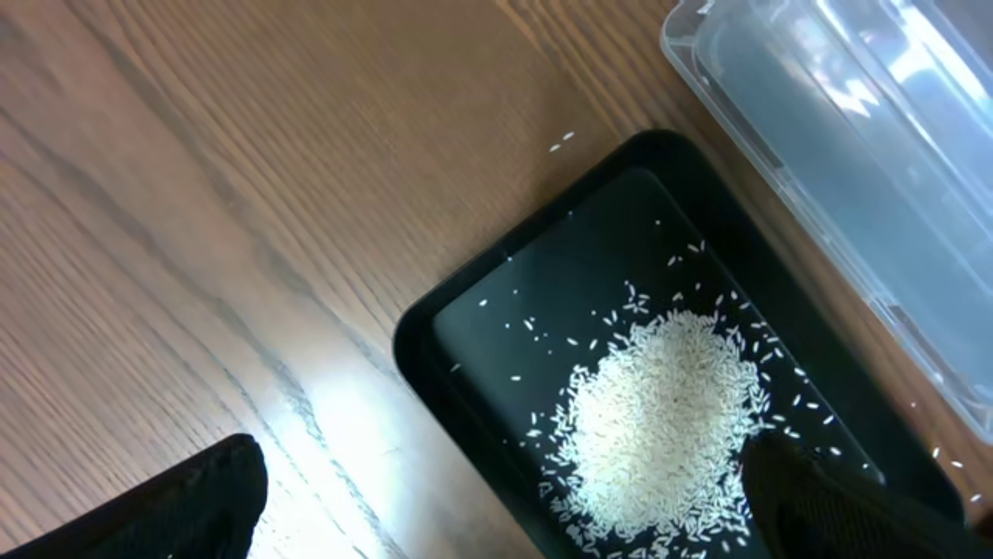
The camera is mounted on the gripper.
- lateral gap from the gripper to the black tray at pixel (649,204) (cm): 8.6 to the right
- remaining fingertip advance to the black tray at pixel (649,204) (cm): 20.8
